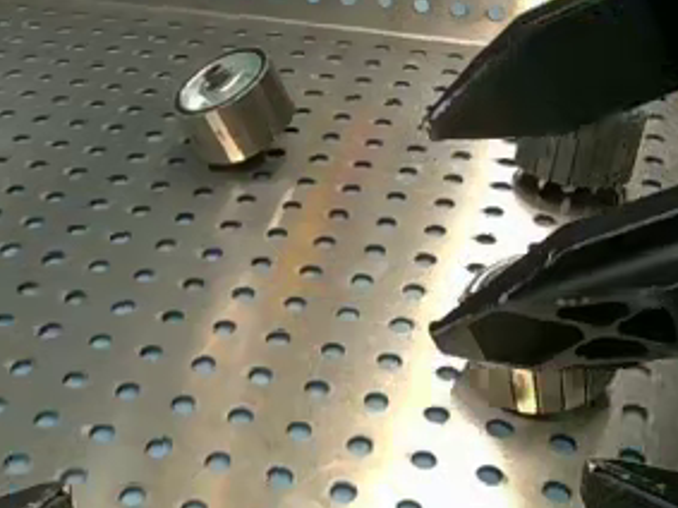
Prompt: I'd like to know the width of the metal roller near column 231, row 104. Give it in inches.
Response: Approx. 1.4 inches.

